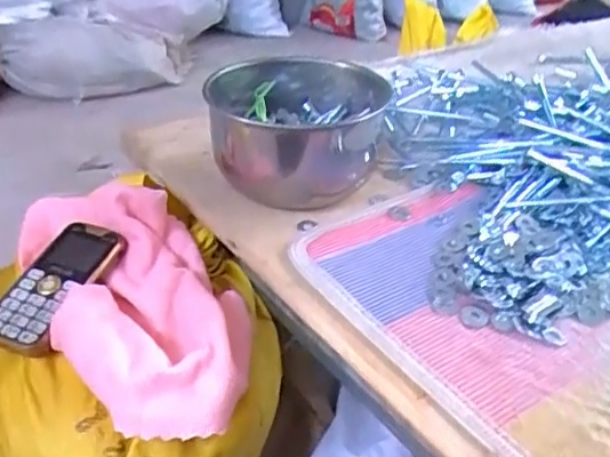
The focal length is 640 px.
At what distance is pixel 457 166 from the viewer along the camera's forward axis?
633 mm

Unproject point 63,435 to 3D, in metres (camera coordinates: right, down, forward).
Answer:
(-0.174, 0.150, 0.459)

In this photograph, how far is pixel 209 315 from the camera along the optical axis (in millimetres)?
499

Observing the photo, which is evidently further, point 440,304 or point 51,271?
point 51,271

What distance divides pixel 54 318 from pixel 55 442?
0.091 m

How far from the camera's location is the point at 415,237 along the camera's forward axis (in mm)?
541

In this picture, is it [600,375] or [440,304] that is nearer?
[600,375]

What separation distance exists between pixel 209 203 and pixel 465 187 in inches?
9.48

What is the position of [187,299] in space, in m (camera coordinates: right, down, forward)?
(-0.098, 0.059, 0.530)

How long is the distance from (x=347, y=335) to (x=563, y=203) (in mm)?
260

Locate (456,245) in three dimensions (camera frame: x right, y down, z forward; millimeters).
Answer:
(126, 14, 528)

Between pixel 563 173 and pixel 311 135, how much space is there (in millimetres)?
241

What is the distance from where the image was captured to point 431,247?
52.9 cm

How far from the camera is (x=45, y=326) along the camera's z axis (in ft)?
1.601

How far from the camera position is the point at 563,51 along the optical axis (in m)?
1.019

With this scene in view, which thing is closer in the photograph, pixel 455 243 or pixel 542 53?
pixel 455 243

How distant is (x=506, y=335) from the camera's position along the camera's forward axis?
44.0 centimetres

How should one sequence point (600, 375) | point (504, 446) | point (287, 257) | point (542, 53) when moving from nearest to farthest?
point (504, 446), point (600, 375), point (287, 257), point (542, 53)

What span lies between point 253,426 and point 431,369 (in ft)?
0.573

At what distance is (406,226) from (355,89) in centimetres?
18.5

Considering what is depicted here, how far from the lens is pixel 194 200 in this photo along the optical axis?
22.95 inches

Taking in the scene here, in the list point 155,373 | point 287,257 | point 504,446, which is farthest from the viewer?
point 287,257

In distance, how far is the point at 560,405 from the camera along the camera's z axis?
38.7 centimetres
